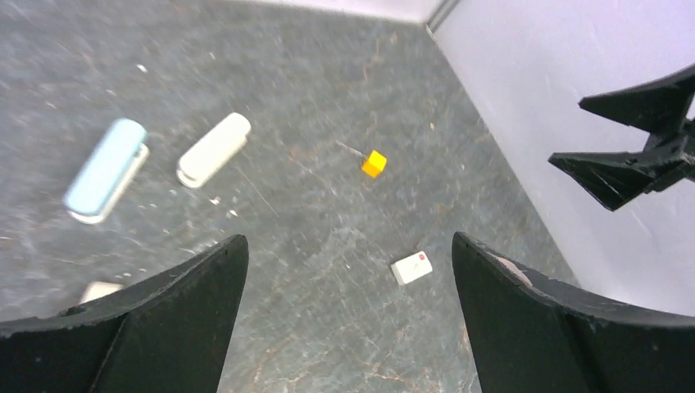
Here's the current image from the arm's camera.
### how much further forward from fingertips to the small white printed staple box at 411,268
Approximately 154 millimetres

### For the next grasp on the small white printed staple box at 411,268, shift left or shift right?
Right

